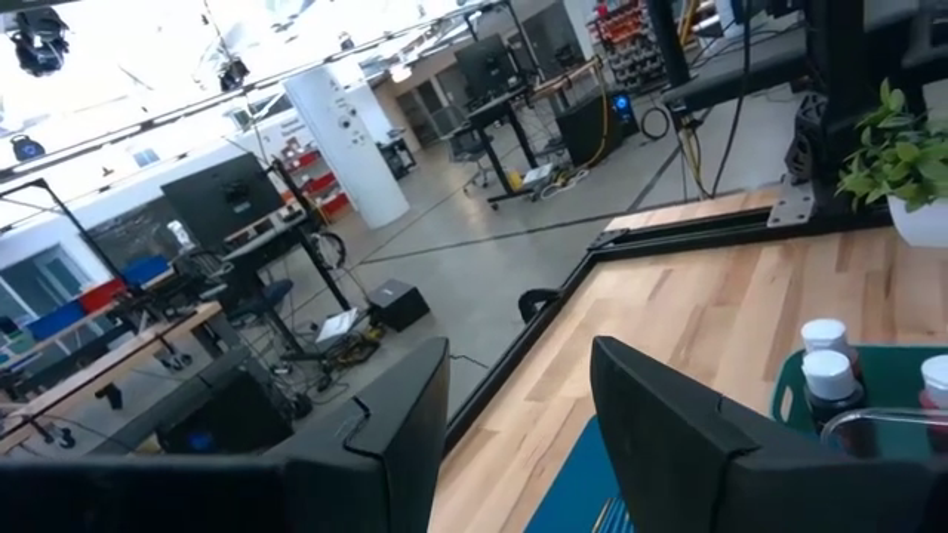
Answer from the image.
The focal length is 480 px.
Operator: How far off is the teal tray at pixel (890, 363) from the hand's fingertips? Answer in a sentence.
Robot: The Euclidean distance from the gripper fingertips to the teal tray at pixel (890, 363) is 0.39 m.
